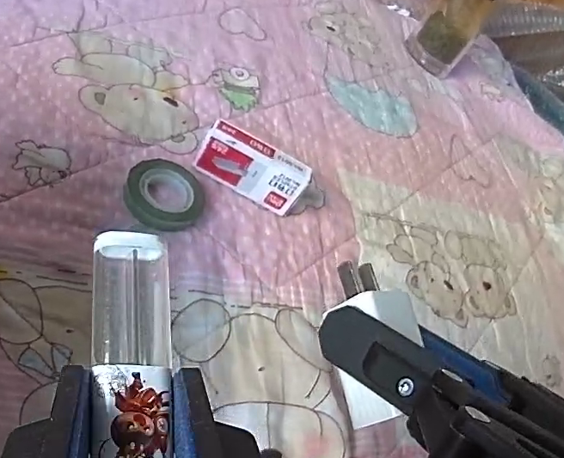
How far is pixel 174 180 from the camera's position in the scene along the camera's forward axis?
320 mm

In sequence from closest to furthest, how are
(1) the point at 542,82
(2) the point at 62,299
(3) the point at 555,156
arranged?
(2) the point at 62,299 < (3) the point at 555,156 < (1) the point at 542,82

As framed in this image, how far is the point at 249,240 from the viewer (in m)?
0.329

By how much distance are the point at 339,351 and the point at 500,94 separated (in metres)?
0.629

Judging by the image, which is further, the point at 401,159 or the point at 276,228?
the point at 401,159

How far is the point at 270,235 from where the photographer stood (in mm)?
340

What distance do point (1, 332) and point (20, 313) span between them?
0.014 m

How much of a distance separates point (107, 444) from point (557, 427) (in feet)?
0.483

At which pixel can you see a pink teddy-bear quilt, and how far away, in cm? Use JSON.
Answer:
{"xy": [46, 38], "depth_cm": 34.8}

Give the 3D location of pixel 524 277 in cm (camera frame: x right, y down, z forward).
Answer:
(24.0, 4.3, 47.8)

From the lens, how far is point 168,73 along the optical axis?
15.15 inches

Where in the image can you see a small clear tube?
[131, 363]

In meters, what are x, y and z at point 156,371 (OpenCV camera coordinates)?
(-0.027, 0.032, 0.113)

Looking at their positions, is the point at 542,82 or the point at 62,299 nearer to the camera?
the point at 62,299

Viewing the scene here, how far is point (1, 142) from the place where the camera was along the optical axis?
279 millimetres

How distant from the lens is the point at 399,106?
52.7cm

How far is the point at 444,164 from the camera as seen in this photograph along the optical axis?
0.508 meters

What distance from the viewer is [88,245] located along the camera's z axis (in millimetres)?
272

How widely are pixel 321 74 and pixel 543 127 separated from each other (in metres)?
0.386
